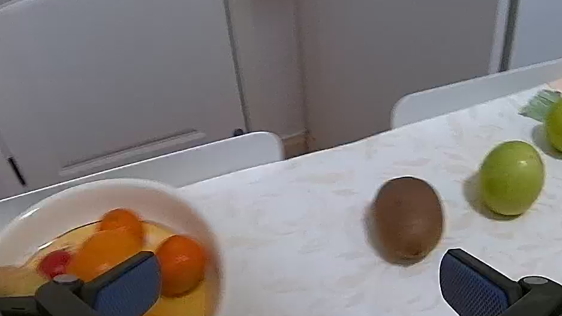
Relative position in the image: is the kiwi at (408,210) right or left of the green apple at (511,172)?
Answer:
left
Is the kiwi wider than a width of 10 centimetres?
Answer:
no
